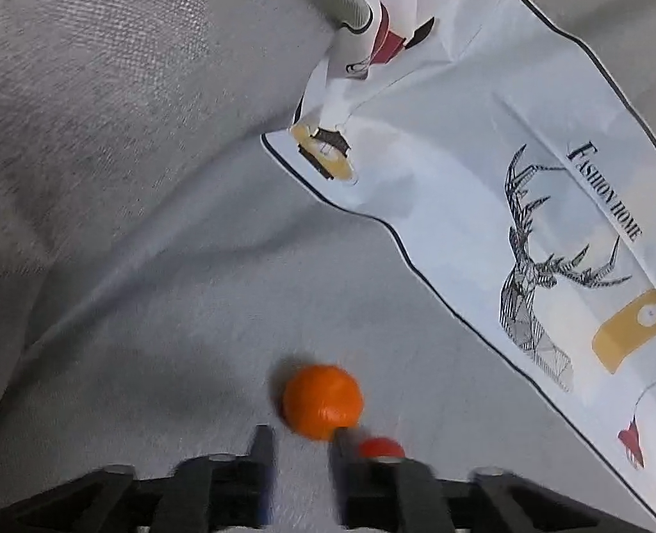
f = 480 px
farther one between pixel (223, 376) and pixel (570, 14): pixel (570, 14)
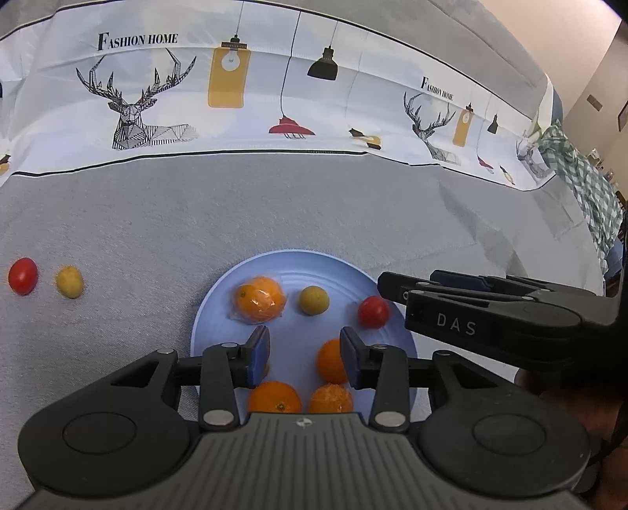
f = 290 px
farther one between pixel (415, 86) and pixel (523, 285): pixel (415, 86)
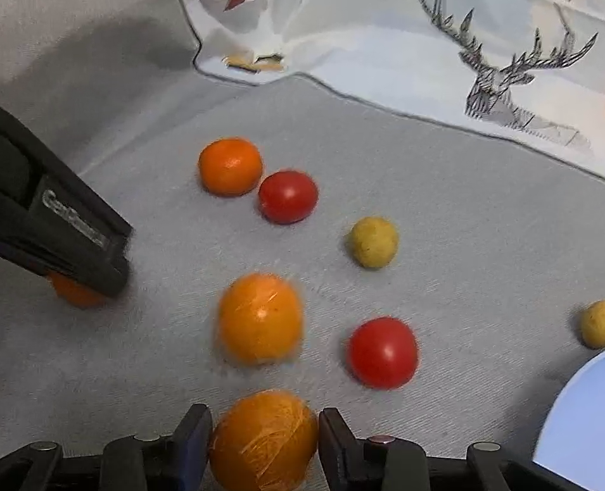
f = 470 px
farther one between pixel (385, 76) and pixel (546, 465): pixel (385, 76)
